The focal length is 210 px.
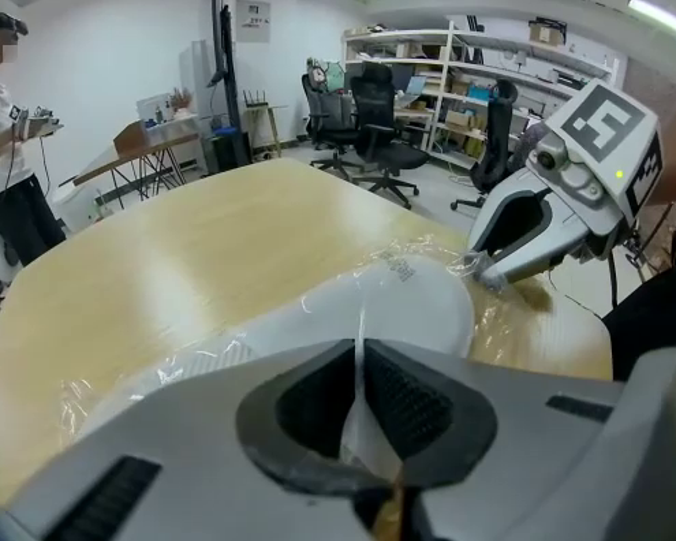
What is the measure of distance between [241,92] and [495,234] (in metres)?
3.17

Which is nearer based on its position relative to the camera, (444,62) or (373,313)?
(373,313)

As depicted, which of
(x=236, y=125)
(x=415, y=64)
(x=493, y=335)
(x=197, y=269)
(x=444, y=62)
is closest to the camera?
(x=493, y=335)

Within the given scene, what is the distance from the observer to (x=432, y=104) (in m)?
2.25

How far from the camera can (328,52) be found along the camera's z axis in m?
2.26

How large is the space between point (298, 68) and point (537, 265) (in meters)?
3.67

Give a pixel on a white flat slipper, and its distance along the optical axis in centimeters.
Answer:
[396, 303], 13.0 centimeters

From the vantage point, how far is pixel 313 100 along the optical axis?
5.188 feet

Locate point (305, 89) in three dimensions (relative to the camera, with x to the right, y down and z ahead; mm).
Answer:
(-360, -1743, 1561)

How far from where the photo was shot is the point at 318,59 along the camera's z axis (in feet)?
4.53

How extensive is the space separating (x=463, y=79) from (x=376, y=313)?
12.211 ft

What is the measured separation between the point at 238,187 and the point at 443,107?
3.26m

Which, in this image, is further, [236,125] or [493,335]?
[236,125]

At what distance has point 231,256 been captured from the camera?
202 millimetres

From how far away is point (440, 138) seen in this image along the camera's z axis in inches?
100.37

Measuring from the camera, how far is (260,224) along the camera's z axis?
0.24m

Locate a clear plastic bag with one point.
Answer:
[190, 364]

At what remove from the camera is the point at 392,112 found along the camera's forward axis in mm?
1483

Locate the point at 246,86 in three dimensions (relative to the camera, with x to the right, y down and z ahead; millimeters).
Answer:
(-1244, -2298, 1943)
